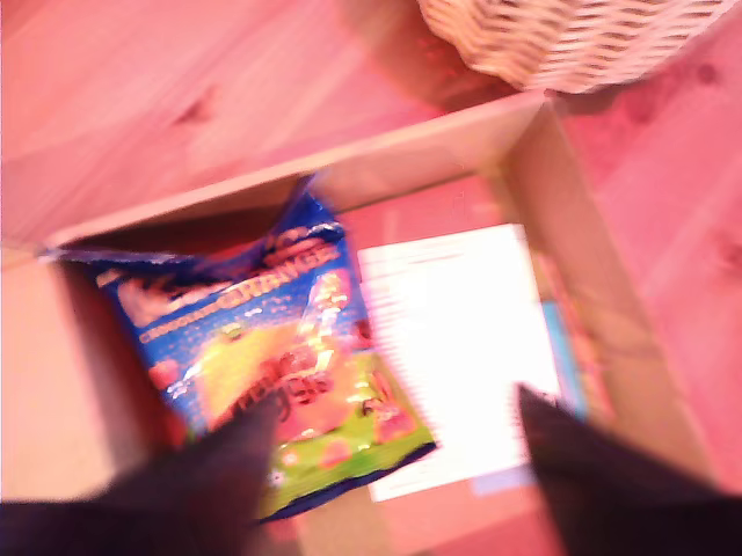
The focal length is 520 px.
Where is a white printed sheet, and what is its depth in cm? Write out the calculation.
Location: (458, 349)
Opposite edges: (431, 238), (471, 477)
Size in pixels = √((471 − 431)² + (477 − 238)²) = 242 px
Real size ≈ 11.4 cm
Depth = focal length × real size ÷ size in pixels = 520 × 11.4 ÷ 242 = 24.5 cm
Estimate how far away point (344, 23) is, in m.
0.28
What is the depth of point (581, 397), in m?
0.25
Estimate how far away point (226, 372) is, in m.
0.20
